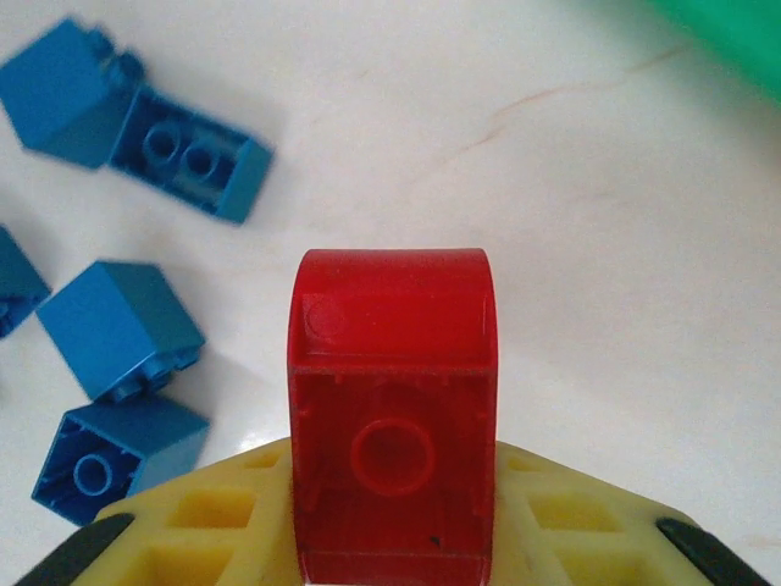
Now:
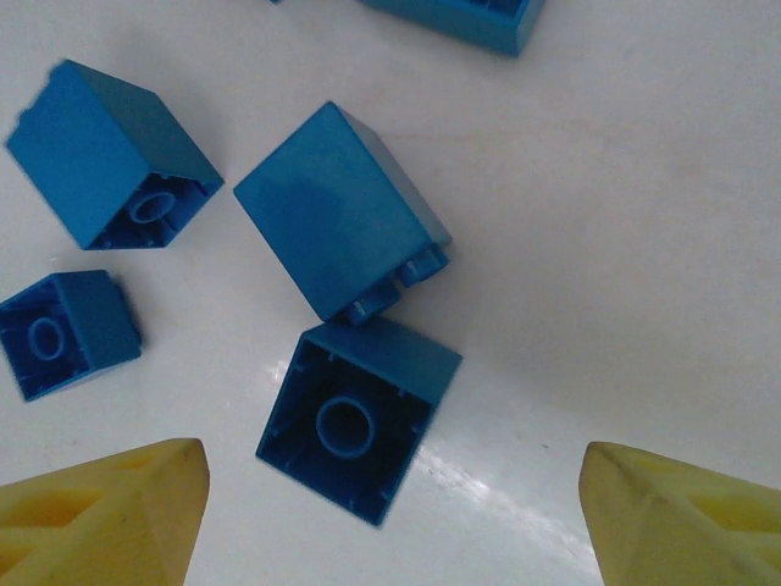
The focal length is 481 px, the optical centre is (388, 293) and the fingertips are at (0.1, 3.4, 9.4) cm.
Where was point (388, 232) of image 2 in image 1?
[131, 346]
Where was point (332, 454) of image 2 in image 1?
[84, 494]
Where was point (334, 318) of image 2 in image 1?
[101, 399]
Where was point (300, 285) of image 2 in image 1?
[78, 376]
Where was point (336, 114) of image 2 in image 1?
[102, 269]
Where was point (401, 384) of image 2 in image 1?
[125, 446]
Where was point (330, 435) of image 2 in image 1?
[85, 481]
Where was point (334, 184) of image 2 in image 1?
[99, 314]
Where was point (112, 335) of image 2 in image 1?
out of view
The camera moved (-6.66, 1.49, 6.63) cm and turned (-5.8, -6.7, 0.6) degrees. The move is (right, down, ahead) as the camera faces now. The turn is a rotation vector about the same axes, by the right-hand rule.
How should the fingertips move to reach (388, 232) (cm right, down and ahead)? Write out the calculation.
Same point in image 1: (131, 346)
Lens distortion: small
With the camera's turn undone = (131, 346) rotated by (5.8, 6.7, -0.6) degrees = (201, 298)
Shift in x = 201 - 388 = -187 px
Pixels from centre = 201 - 388 = -187 px
Depth = (focal length * move right - pixels from centre * move ahead) / shift = (481 * (-6.66) - (-187) * 6.63) / (-187) = (-3203.46 - (-1239.81)) / (-187) = -1963.65 / (-187) = 10.5 cm
Right of the camera = (x - centre x) * depth / focal length = (388 - 388) * 10.5 / 481 = 0.0 cm
Down from the camera = (y - centre y) * depth / focal length = (232 - 293) * 10.5 / 481 = -1.3 cm
From the fingertips = (right, down, depth) - fingertips = (0.0, -1.3, 10.5) - (0.1, 3.4, 9.4) = (-0.1, -4.7, 1.1) cm
If I closed now, would that point be between the fingertips? no
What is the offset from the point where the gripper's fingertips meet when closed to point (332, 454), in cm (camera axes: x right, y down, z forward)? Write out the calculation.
Same point in image 1: (84, 494)
Lens distortion: small
With the camera's turn undone = (84, 494) rotated by (5.8, 6.7, -0.6) degrees = (168, 431)
Shift in x = 168 - 332 = -164 px
Pixels from centre = 168 - 388 = -220 px
Depth = (focal length * move right - pixels from centre * move ahead) / shift = (481 * (-6.66) - (-220) * 6.63) / (-164) = (-3203.46 - (-1458.6)) / (-164) = -1744.86 / (-164) = 10.6 cm
Right of the camera = (x - centre x) * depth / focal length = (332 - 388) * 10.6 / 481 = -1.2 cm
Down from the camera = (y - centre y) * depth / focal length = (454 - 293) * 10.6 / 481 = 3.5 cm
From the fingertips = (right, down, depth) - fingertips = (-1.2, 3.5, 10.6) - (0.1, 3.4, 9.4) = (-1.3, 0.1, 1.2) cm
If I closed now, would that point be between the fingertips? maybe
